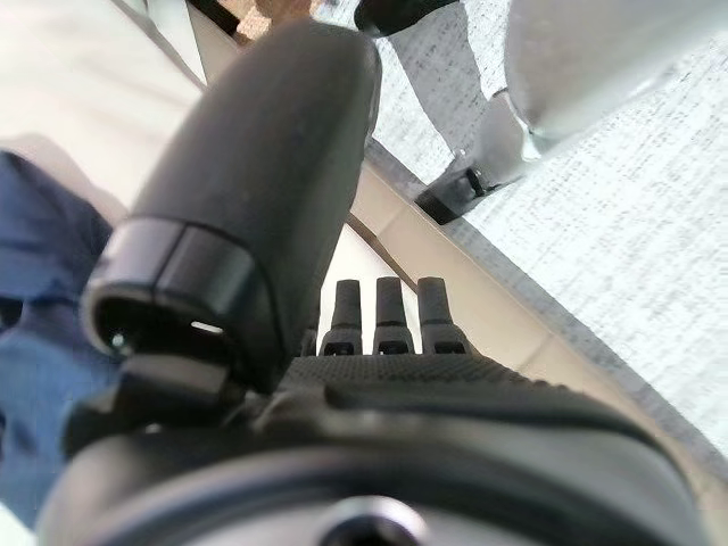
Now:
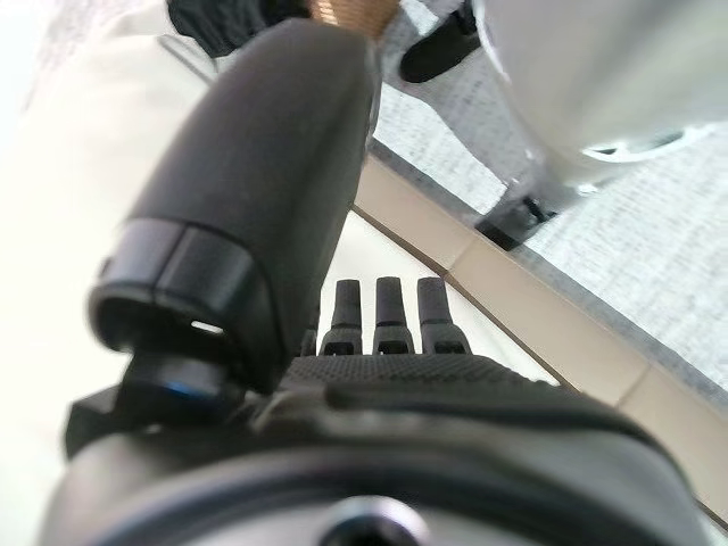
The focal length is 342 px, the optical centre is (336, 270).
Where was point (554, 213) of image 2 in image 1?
[492, 188]
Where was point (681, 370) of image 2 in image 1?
[592, 344]
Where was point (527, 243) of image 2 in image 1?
[466, 217]
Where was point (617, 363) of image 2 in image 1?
[527, 335]
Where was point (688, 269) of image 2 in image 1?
[610, 250]
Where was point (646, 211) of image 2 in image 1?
[578, 192]
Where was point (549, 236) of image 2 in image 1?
[488, 211]
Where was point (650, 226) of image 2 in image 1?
[579, 208]
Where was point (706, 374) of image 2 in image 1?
[615, 350]
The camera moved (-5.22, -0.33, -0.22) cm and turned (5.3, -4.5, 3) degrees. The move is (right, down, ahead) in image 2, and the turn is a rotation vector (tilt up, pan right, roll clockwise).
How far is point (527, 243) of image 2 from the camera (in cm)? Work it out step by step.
Match in image 1: (466, 217)
Lens distortion: small
With the camera's turn undone = (466, 217) rotated by (-5.3, 4.5, -3) degrees = (494, 240)
Shift in x = 494 - 527 = -33 px
Pixels from centre = 494 - 336 = 158 px
Depth = (focal length · move right - pixels from centre · move ahead) / shift = (342 · (-5.22) - 158 · (-0.22)) / (-33) = (-1785.24 - (-34.76)) / (-33) = -1750.48 / (-33) = 53.0 cm
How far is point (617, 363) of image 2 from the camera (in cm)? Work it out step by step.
Match in image 1: (527, 335)
Lens distortion: small
With the camera's turn undone = (527, 335) rotated by (-5.3, 4.5, -3) degrees = (573, 361)
Shift in x = 573 - 617 = -44 px
Pixels from centre = 573 - 336 = 237 px
Depth = (focal length · move right - pixels from centre · move ahead) / shift = (342 · (-5.22) - 237 · (-0.22)) / (-44) = (-1785.24 - (-52.14)) / (-44) = -1733.1 / (-44) = 39.4 cm
